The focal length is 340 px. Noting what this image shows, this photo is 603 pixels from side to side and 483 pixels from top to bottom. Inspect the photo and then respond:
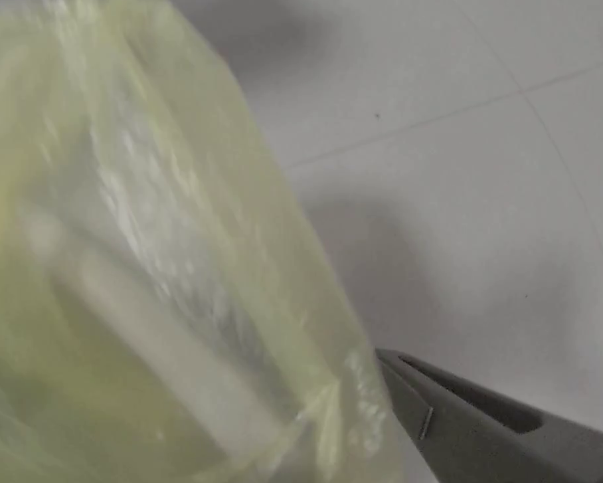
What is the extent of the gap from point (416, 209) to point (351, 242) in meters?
0.067

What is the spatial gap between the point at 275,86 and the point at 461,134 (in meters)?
0.191

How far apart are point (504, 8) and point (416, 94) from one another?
22.3cm

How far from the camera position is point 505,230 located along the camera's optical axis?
316 millimetres

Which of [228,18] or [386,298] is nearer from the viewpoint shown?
[386,298]

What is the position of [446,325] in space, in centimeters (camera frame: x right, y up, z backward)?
(12.4, -7.2, -29.5)

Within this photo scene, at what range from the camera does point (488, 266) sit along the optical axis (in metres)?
0.308

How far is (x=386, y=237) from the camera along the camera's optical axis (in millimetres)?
305

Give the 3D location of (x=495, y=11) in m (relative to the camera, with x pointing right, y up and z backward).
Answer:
(0.270, 0.277, -0.377)

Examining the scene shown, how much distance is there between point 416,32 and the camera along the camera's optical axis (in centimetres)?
35.6

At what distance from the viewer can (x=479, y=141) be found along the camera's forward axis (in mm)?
332

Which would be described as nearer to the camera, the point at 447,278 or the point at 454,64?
the point at 447,278

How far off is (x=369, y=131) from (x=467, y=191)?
0.352 feet

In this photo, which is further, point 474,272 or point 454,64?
point 454,64

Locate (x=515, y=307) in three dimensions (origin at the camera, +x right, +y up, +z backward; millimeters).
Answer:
(194, -62, -303)

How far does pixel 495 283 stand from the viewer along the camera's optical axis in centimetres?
30.6

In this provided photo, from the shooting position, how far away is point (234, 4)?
13.68 inches

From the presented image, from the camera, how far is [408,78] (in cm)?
34.1

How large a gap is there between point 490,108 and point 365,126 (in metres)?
0.145

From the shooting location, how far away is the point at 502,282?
1.006ft

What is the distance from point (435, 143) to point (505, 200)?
0.086 metres
